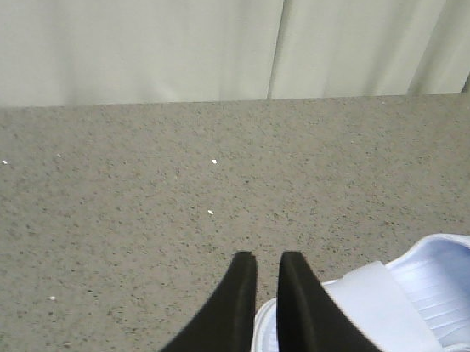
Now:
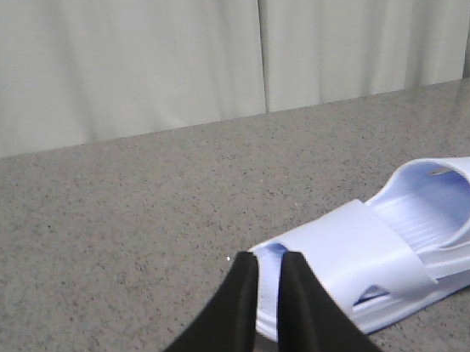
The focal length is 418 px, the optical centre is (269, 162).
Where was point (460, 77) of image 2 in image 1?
[459, 91]
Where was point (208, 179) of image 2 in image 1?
[208, 184]
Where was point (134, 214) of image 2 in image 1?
[126, 222]
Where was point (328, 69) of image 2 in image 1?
[341, 63]
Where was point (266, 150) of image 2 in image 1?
[269, 153]
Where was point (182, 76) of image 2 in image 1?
[187, 48]
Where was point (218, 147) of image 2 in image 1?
[218, 140]
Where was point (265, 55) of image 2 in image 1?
[282, 40]
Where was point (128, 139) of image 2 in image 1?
[114, 110]
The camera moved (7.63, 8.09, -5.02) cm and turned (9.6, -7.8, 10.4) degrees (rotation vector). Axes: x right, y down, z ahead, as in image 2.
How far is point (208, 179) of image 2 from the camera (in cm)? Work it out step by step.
Same point in image 1: (208, 184)
Lens distortion: small
Without the rotation = (208, 184) rotated by (-9.6, 7.8, -10.4) degrees = (276, 260)
Parallax in y = 260 - 179 = 81 px
Pixels from centre = 260 - 162 = 98 px
Depth = (focal length * move down - pixels from centre * move ahead) / parallax = (418 * 8.09 - 98 * (-5.02)) / 81 = (3381.62 - (-491.96)) / 81 = 3873.58 / 81 = 47.8 cm
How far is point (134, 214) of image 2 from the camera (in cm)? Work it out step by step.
Same point in image 1: (126, 222)
Lens distortion: small
Without the rotation = (126, 222) rotated by (-9.6, 7.8, -10.4) degrees = (202, 313)
Parallax in y = 313 - 214 = 99 px
Pixels from centre = 313 - 162 = 151 px
Depth = (focal length * move down - pixels from centre * move ahead) / parallax = (418 * 8.09 - 151 * (-5.02)) / 99 = (3381.62 - (-758.02)) / 99 = 4139.64 / 99 = 41.8 cm
